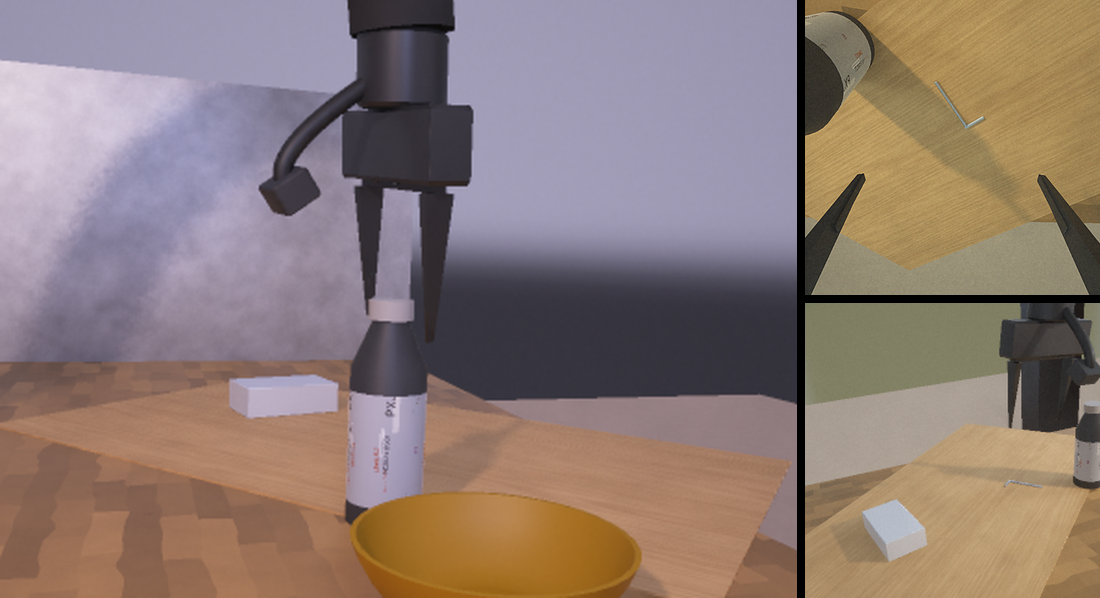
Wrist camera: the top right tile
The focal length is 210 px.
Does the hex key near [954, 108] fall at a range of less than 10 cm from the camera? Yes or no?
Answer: no
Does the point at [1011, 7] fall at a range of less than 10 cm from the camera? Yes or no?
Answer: no
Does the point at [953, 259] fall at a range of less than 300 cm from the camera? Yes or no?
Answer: yes
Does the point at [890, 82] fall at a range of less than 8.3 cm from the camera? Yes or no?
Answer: no
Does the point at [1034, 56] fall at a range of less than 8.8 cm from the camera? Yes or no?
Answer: no
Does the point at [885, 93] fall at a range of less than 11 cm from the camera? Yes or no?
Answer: no
